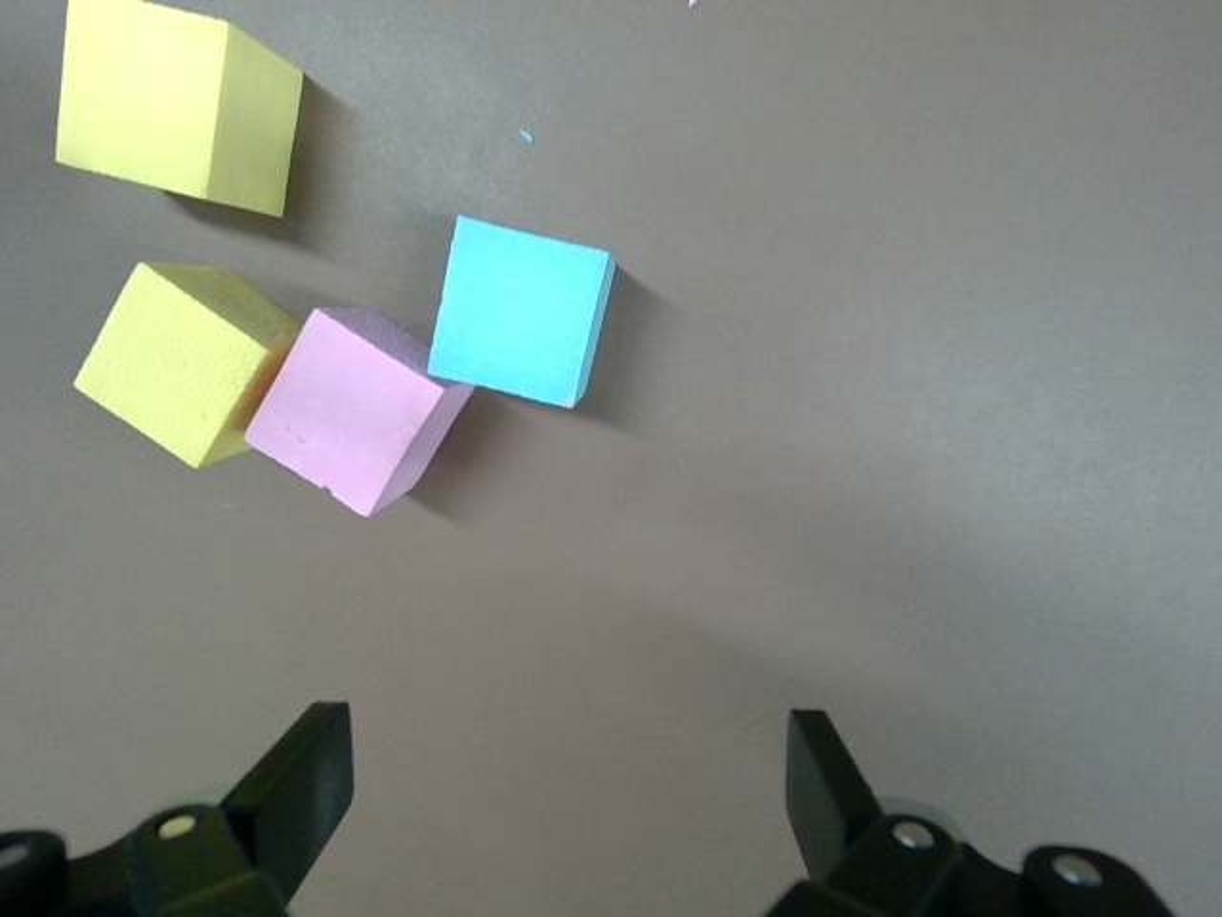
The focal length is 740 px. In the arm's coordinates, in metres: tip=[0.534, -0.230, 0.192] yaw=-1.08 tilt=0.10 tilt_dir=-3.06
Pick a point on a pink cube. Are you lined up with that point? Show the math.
Pink cube: pixel (358, 411)
Where the gripper would land: (611, 522)
Offset right in the picture ~ -0.096 m
Offset up in the picture ~ 0.062 m
Picture right, in the arm's axes = (cos(yaw), sin(yaw)) = (cos(-1.08), sin(-1.08)) = (0.471, -0.882)
Picture up, in the arm's axes = (-sin(yaw), cos(yaw)) = (0.882, 0.471)
Move = offset right * picture right + offset up * picture up = -0.096 * (0.471, -0.882) + 0.062 * (0.882, 0.471) = (0.009, 0.114) m
Target = tip + move = (0.534, -0.230) + (0.009, 0.114) = (0.543, -0.116) m
Length of the move = sqrt(0.009**2 + 0.114**2) = 0.114 m
Lined up (within 0.02 m)? 0.114 >= 0.02, so no
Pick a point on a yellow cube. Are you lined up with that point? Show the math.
Yellow cube: pixel (178, 358)
Where the gripper would land: (611, 522)
Offset right in the picture ~ -0.166 m
Offset up in the picture ~ 0.084 m
Picture right, in the arm's axes = (cos(yaw), sin(yaw)) = (cos(-1.08), sin(-1.08)) = (0.471, -0.882)
Picture up, in the arm's axes = (-sin(yaw), cos(yaw)) = (0.882, 0.471)
Move = offset right * picture right + offset up * picture up = -0.166 * (0.471, -0.882) + 0.084 * (0.882, 0.471) = (-0.004, 0.186) m
Target = tip + move = (0.534, -0.230) + (-0.004, 0.186) = (0.530, -0.044) m
Length of the move = sqrt((-0.004)**2 + 0.186**2) = 0.186 m
Lined up (within 0.02 m)? 0.186 >= 0.02, so no
